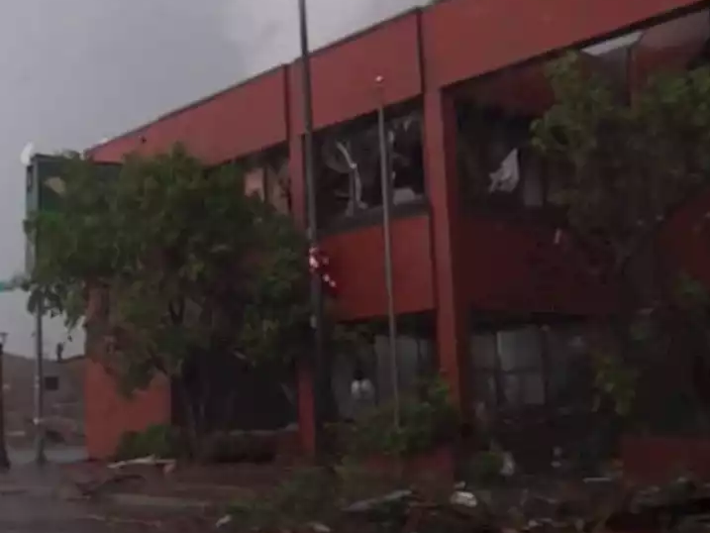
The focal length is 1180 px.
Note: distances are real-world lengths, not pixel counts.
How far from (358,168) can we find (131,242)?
4.54 meters

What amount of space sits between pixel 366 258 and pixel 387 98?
9.97 ft

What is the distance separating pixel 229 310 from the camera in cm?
2281

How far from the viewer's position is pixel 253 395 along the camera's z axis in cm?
2474

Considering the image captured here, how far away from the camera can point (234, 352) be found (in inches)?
901

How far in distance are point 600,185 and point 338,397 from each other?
10.2m

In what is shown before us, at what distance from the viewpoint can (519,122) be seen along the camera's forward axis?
22100 millimetres

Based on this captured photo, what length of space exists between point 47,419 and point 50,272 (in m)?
23.5

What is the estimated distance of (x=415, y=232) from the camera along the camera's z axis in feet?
69.8

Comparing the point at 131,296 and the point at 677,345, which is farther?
the point at 131,296

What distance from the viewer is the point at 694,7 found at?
17.3m

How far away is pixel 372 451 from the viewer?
1848 cm

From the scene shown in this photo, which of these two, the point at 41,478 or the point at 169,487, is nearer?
the point at 169,487

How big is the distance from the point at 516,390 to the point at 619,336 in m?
8.91

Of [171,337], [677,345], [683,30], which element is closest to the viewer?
[677,345]

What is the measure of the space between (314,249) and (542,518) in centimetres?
727

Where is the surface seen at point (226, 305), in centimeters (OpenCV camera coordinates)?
(-249, 76, 2284)

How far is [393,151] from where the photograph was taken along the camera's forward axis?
72.4 feet

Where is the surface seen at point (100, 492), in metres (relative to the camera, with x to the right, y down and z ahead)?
(-4.22, 3.75, 19.55)

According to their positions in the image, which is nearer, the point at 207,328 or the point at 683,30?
the point at 683,30

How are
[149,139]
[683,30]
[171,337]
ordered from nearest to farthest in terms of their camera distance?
[683,30] → [171,337] → [149,139]

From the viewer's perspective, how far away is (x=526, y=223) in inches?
856

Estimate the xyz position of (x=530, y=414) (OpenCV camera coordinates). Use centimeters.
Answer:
(317, 268, 2161)
